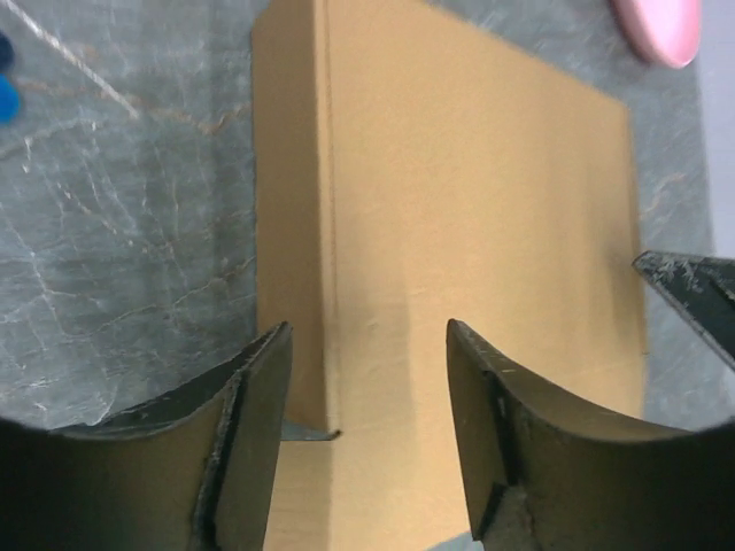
which is nearer, pixel x=191, y=442 or pixel x=501, y=202
Answer:
Pixel x=191, y=442.
which is nearer, pixel x=505, y=187 or pixel x=404, y=460
Answer:
Pixel x=404, y=460.
which is nearer, pixel x=56, y=389 or pixel x=635, y=513
Answer:
Pixel x=635, y=513.
Report the depth value at pixel x=57, y=189. A rough figure will do.
Answer:
6 inches.
What is the Euclidean distance between pixel x=505, y=187 and pixel x=404, y=460? A rough figure will do.
Answer:
6 inches.
Distance, pixel x=501, y=202 to pixel x=57, y=189? A rough figure will do.
Answer:
8 inches.
Estimate the distance that separates pixel x=635, y=513 and pixel x=56, y=389. A rough figure will do.
Answer:
7 inches.
